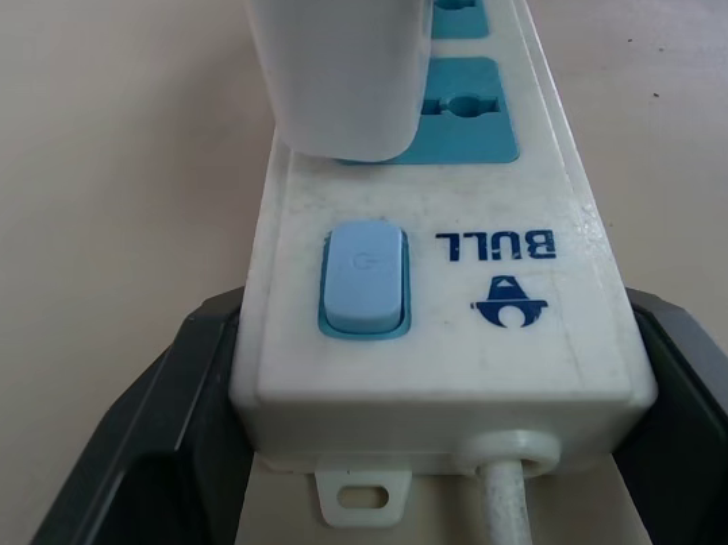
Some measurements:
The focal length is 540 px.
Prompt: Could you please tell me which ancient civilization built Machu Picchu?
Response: The Inca

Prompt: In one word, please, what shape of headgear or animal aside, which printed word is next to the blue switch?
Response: BULL

Prompt: The point at (305, 453) closer than the point at (183, 292)? Reply YES or NO.
Response: YES.

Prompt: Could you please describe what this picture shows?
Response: A white power strip with blue sockets, a light blue switch and the word BULL printed on it sits between two dark gripper fingers, with a white plug-like block on top of it and a pale surface behind.

